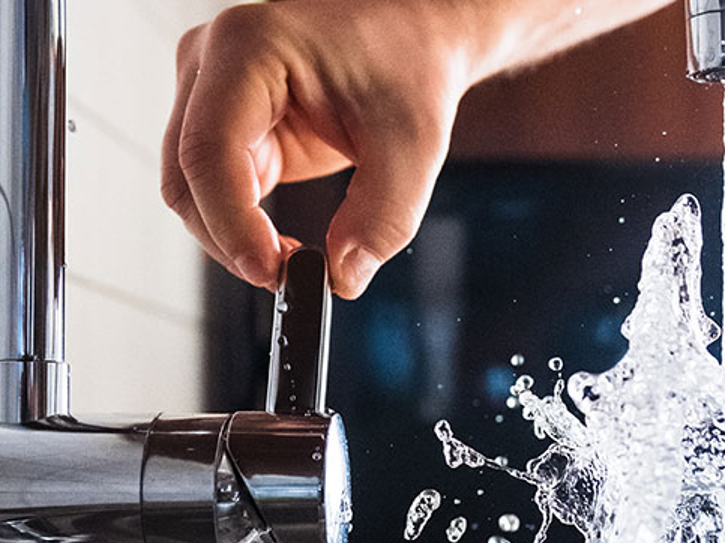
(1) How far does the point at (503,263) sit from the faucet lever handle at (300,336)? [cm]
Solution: 34.2
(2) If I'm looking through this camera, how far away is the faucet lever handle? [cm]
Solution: 67.1
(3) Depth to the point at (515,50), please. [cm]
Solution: 100.6
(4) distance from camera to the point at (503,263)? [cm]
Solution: 100.1
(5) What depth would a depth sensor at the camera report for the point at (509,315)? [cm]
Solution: 99.6
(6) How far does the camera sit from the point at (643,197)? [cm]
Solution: 99.4
